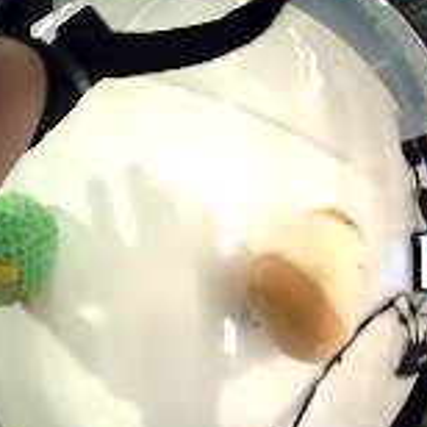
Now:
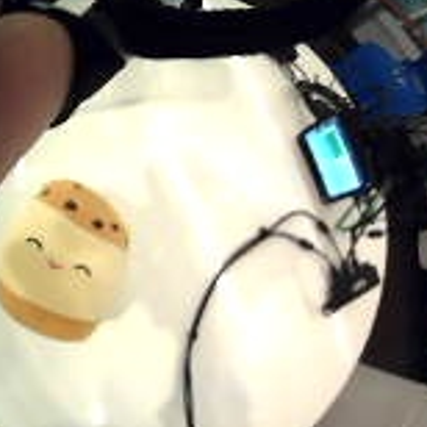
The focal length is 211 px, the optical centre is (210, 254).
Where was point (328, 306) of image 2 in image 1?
[399, 372]
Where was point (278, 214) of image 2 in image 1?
[396, 291]
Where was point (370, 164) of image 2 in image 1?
out of view
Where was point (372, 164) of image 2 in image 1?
out of view
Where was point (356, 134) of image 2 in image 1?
out of view
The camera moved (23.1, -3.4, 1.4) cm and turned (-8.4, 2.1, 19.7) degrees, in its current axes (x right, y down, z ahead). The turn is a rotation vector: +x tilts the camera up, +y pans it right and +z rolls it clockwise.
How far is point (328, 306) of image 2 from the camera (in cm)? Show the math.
Match in image 1: (399, 372)
Lens distortion: too large to triangulate
Depth ≈ 31.9 cm
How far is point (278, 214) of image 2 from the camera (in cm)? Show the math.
Match in image 1: (396, 291)
Lens distortion: too large to triangulate
Depth ≈ 29.8 cm
